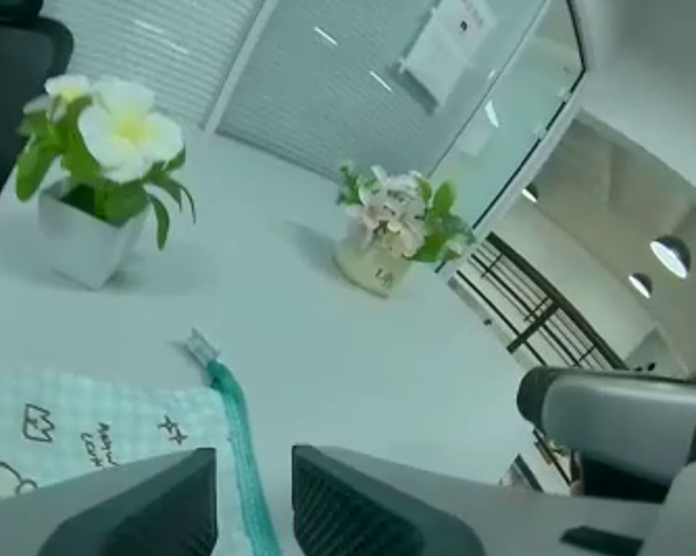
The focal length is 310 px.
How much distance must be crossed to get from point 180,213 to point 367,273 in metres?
0.30

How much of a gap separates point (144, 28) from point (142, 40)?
0.03m

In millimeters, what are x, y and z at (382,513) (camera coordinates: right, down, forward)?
(10, 51, 61)

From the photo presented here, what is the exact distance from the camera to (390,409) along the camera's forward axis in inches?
12.52

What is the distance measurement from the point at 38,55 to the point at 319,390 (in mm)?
805

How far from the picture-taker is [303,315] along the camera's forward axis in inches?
13.84

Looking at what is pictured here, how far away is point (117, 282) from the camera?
21.1 cm

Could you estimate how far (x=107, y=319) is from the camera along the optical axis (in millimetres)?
179

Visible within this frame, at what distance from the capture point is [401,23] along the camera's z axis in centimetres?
96.6

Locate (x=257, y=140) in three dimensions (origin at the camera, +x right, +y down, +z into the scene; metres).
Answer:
(-0.272, -0.450, 0.950)

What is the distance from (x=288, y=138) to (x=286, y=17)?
378 millimetres

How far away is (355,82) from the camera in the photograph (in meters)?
1.03

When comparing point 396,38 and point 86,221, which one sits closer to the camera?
point 86,221

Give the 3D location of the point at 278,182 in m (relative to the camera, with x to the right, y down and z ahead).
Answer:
(-0.163, -0.239, 0.752)

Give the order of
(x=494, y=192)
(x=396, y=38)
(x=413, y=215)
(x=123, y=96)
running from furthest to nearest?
(x=494, y=192) → (x=396, y=38) → (x=413, y=215) → (x=123, y=96)

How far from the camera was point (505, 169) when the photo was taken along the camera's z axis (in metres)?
2.13

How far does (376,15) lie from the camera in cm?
89.7

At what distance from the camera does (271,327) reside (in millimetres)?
299

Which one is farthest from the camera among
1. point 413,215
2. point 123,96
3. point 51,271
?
point 413,215

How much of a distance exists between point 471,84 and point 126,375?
167.6cm

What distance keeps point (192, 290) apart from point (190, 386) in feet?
0.35

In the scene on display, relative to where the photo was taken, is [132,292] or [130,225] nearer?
[130,225]

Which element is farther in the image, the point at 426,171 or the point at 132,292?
the point at 426,171
